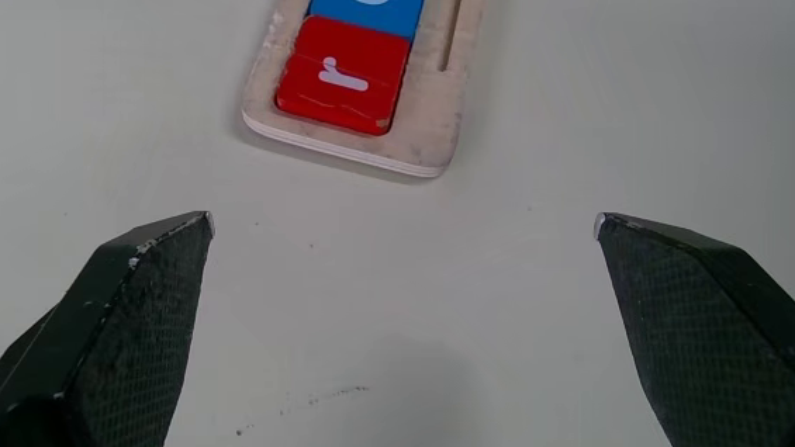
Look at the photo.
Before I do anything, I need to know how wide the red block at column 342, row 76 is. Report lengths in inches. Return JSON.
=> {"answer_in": 1.2}
